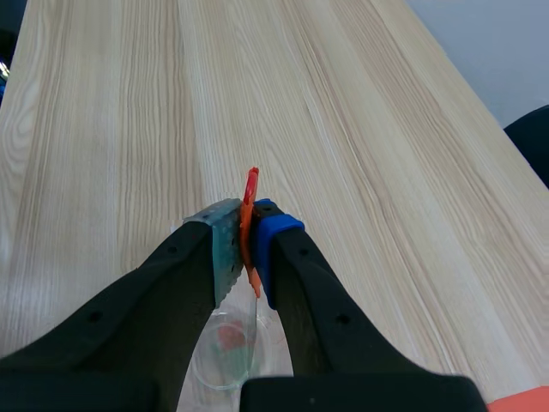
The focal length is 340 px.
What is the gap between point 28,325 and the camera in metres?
0.25

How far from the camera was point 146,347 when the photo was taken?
0.07 m

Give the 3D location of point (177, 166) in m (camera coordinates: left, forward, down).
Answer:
(0.105, 0.343, -0.038)

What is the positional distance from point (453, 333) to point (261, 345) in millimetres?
166

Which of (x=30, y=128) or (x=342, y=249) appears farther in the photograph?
(x=30, y=128)

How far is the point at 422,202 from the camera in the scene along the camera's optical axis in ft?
1.17

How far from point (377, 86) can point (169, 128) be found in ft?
0.90

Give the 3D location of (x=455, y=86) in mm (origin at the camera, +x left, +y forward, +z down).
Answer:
(-247, 469, -167)

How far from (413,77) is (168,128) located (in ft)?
1.11

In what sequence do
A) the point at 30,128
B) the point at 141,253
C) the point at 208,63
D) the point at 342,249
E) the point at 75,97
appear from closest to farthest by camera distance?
the point at 141,253 < the point at 342,249 < the point at 30,128 < the point at 75,97 < the point at 208,63

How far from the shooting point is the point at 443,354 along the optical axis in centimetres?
27.6

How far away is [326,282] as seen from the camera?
0.252ft

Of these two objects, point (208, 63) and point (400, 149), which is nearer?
point (400, 149)

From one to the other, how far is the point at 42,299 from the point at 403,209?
1.101 feet

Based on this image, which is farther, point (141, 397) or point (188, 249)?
point (188, 249)

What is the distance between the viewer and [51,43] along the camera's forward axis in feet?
1.37

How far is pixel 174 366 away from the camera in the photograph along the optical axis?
0.09 metres

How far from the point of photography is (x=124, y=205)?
314 millimetres

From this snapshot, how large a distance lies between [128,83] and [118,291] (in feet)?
1.29

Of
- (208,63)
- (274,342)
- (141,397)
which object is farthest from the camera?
(208,63)

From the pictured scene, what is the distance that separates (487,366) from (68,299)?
1.139 ft

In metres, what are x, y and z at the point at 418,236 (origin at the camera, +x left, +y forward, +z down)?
(-0.138, 0.334, 0.032)

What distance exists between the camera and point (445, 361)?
274 mm
